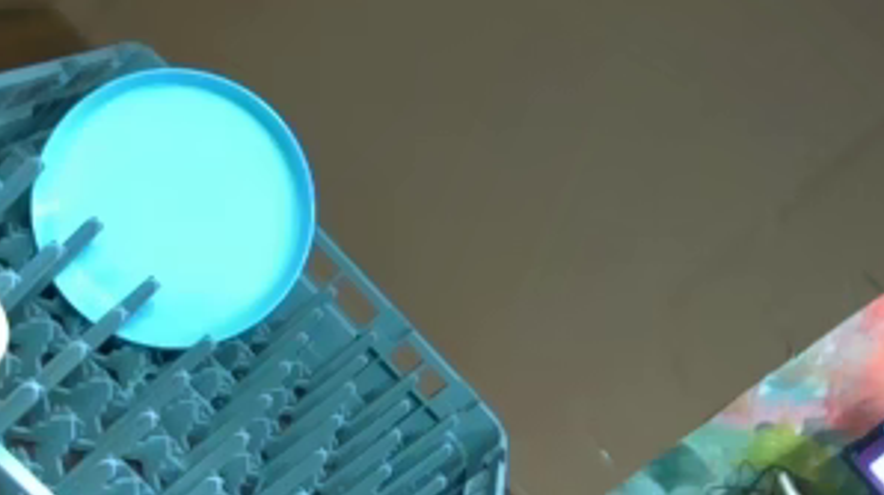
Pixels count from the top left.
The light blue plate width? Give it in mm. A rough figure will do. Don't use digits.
one hundred eighty-five millimetres

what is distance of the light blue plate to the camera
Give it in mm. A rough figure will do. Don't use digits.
six hundred fifty-nine millimetres

